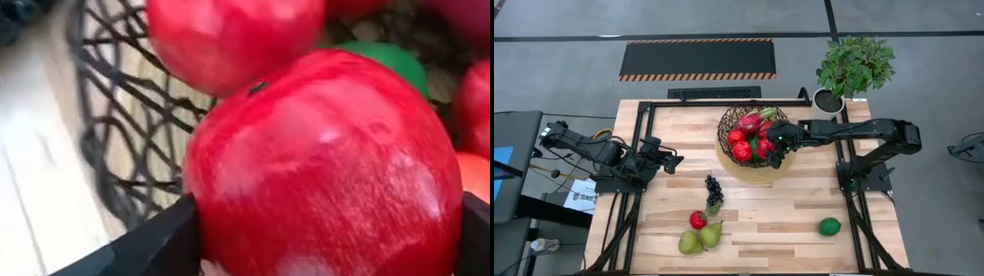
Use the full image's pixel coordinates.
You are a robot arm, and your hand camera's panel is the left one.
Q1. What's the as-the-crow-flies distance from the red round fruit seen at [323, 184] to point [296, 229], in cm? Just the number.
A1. 1.2

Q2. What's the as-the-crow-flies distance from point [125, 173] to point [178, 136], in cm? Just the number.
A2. 4.2

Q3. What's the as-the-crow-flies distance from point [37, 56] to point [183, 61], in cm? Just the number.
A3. 18.1

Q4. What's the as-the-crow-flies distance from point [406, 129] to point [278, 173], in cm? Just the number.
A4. 3.0

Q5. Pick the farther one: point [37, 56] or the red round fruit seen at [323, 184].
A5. point [37, 56]

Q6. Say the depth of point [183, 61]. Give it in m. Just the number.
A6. 0.171

